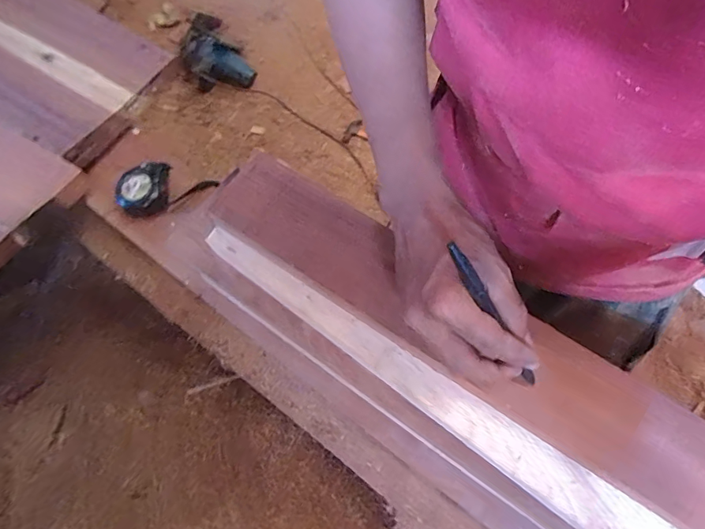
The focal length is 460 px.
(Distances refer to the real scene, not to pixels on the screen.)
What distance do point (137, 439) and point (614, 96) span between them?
2.934ft

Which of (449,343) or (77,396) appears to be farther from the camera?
(77,396)

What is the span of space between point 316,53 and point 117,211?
54.04 inches

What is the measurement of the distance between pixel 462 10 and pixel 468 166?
0.519 ft

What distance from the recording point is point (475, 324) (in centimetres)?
28.3

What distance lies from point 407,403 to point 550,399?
0.119 metres

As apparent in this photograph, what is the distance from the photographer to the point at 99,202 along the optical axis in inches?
26.44

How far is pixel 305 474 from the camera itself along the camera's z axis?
736mm

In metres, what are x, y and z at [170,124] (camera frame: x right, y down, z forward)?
(-0.578, -0.452, 1.543)

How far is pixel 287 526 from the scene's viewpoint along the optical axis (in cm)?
69.7

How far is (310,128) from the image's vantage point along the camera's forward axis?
1.604m

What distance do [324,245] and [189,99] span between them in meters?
1.405

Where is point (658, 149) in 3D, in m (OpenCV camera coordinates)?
(0.147, -0.055, 0.206)

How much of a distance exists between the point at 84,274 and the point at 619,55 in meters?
1.159

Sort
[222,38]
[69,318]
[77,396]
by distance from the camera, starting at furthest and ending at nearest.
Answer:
[222,38]
[69,318]
[77,396]

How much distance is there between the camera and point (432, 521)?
1.767 ft

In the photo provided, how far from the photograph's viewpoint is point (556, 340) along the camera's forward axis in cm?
35.3

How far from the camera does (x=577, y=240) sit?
0.343 metres

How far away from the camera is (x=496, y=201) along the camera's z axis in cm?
37.3

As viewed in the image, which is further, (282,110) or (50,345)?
(282,110)

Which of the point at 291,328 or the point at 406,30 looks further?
the point at 291,328

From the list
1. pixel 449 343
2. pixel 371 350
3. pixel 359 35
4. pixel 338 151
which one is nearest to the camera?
pixel 449 343

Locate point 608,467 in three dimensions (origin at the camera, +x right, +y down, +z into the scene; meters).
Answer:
(0.189, 0.150, 0.321)
